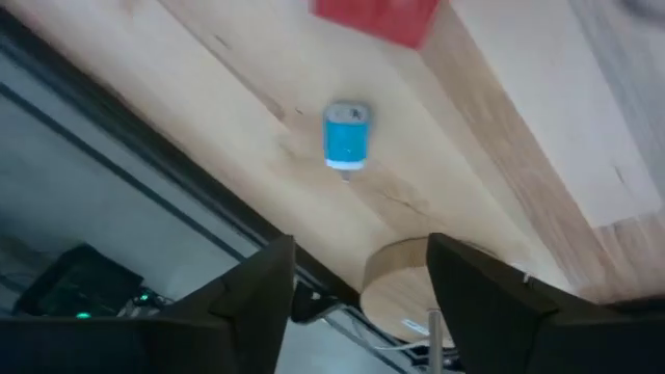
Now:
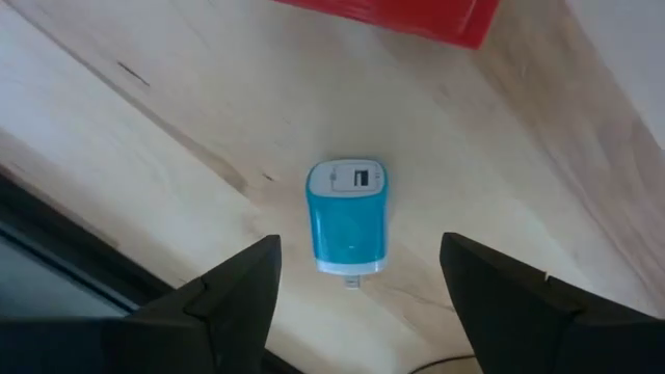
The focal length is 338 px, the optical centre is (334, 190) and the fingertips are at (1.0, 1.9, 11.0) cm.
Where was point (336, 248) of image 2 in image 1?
[338, 151]
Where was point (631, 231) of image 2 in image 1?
[505, 155]
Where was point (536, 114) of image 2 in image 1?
[453, 87]
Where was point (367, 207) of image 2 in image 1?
[357, 130]
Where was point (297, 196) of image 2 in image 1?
[315, 124]
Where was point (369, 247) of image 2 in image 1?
[357, 152]
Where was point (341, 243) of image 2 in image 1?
[342, 148]
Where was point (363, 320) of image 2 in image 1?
[349, 211]
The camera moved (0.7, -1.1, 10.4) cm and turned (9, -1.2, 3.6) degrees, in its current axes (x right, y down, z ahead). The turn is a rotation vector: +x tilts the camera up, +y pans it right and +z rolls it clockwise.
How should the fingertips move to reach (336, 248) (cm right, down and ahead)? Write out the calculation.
Match in image 1: (338, 151)
Lens distortion: small
Without the rotation = (338, 151) rotated by (-9, 1.2, -3.6) degrees = (344, 204)
Disparity in y = 204 - 248 = -44 px
Pixels from centre = 204 - 190 = 14 px
Depth = (focal length × move down - pixels from centre × move ahead) / disparity = (338 × (-1.1) - 14 × 10.4) / (-44) = (-371.8 - 145.6) / (-44) = -517.4 / (-44) = 11.8 cm
Right of the camera = (x - centre x) × depth / focal length = (336 - 334) × 11.8 / 338 = 0.1 cm
Down from the camera = (y - centre y) × depth / focal length = (248 - 190) × 11.8 / 338 = 2.0 cm
From the fingertips = (right, down, depth) - fingertips = (0.1, 2.0, 11.8) - (1.0, 1.9, 11.0) = (-0.9, 0.1, 0.8) cm
Would the fingertips close on that exact spot? maybe
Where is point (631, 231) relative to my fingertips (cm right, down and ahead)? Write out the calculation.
Match in image 1: (505, 155)
Lens distortion: small
Without the rotation = (505, 155) rotated by (-9, 1.2, -3.6) degrees = (512, 197)
Disparity in x = 512 - 631 = -119 px
Pixels from centre = 512 - 334 = 178 px
Depth = (focal length × move right - pixels from centre × move ahead) / disparity = (338 × 0.7 - 178 × 10.4) / (-119) = (236.6 - 1851.2) / (-119) = -1614.6 / (-119) = 13.6 cm
Right of the camera ≈ 12.1 cm
Down from the camera ≈ 1.7 cm
From the fingertips = (right, down, depth) - fingertips = (12.1, 1.7, 13.6) - (1.0, 1.9, 11.0) = (11.1, -0.2, 2.6) cm
Would the fingertips close on that exact spot? no
